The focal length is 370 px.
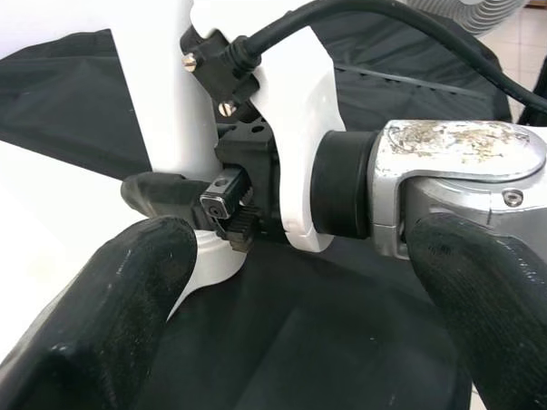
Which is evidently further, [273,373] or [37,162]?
[37,162]

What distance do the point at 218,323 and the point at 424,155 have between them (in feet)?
0.52

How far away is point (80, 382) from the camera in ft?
0.18

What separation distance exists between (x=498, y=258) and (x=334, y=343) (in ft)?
0.53

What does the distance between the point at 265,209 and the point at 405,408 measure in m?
0.12

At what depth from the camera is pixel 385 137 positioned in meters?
0.14

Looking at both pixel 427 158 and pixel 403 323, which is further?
pixel 403 323

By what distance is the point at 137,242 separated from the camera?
0.08 metres

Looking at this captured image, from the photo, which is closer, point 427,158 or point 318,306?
point 427,158

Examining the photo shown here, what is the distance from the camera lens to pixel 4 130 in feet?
1.19

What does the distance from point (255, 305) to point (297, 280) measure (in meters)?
0.03

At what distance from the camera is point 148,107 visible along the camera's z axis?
0.19 meters

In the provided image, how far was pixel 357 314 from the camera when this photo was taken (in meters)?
0.23

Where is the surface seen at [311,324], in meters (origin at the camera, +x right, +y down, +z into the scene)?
(0.023, 0.072, 0.222)

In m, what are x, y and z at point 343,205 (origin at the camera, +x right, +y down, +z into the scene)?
(0.028, 0.000, 0.146)

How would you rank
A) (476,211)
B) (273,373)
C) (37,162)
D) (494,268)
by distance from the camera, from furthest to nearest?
(37,162) > (273,373) > (476,211) > (494,268)

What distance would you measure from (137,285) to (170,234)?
0.066 feet

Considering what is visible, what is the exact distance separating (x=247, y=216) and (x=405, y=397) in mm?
126

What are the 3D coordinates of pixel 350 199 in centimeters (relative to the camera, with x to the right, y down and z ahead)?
(3.0, -0.2, 14.5)

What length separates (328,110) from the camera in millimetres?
158

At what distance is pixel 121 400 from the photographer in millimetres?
65

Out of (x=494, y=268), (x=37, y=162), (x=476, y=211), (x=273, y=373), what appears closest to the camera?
(x=494, y=268)

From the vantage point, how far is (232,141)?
0.549 ft
